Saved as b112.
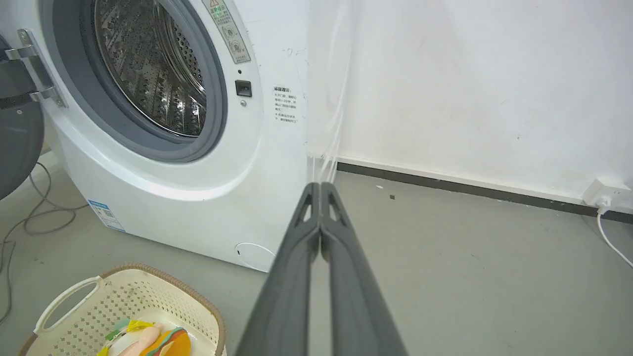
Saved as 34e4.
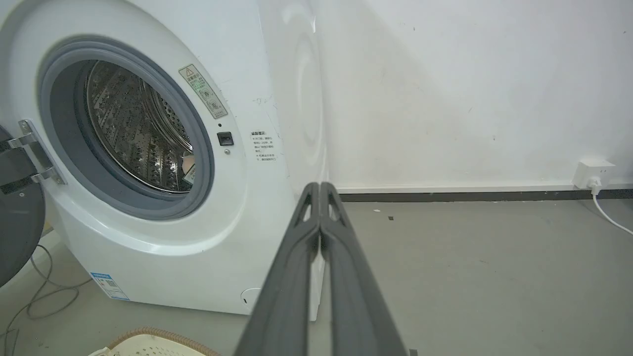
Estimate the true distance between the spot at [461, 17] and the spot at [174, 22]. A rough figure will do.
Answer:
About 73 cm, straight-line.
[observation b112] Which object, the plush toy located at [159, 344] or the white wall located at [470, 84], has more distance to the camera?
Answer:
The white wall is the farther one.
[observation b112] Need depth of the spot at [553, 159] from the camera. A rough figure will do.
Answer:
Looks like 76 cm.
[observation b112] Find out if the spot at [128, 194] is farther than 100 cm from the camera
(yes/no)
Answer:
no
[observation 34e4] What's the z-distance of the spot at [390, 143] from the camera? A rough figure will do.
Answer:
Looks like 86 cm.
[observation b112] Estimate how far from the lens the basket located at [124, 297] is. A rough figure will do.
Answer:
The depth is 50 cm.
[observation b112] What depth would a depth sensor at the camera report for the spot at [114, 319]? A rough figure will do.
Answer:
About 48 cm.
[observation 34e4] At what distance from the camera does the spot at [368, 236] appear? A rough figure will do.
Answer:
83 cm.
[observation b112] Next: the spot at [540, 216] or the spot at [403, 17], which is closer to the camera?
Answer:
Closer: the spot at [403, 17]
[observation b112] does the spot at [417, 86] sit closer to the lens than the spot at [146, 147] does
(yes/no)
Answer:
no
